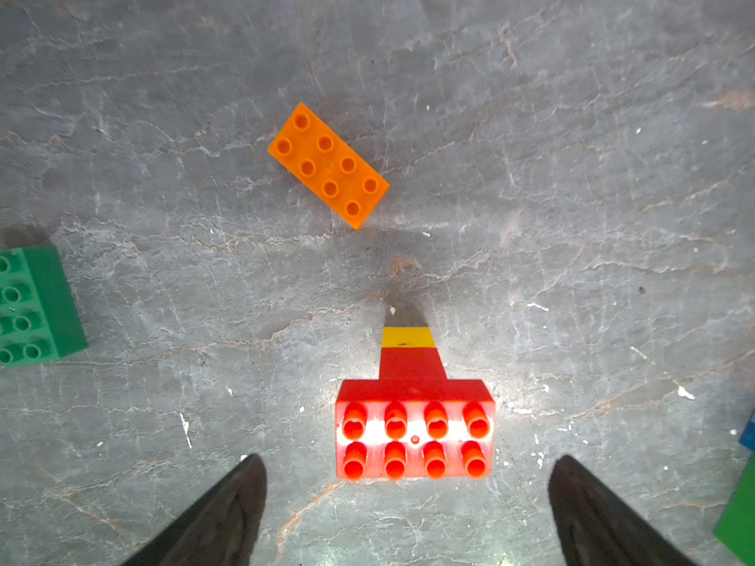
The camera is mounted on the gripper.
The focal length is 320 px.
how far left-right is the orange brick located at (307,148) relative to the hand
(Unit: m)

Left 0.06 metres

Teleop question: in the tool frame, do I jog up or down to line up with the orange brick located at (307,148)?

Up

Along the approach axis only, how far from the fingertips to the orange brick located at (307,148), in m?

0.13 metres

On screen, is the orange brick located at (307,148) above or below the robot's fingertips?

Above

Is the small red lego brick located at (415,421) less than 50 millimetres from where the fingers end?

Yes

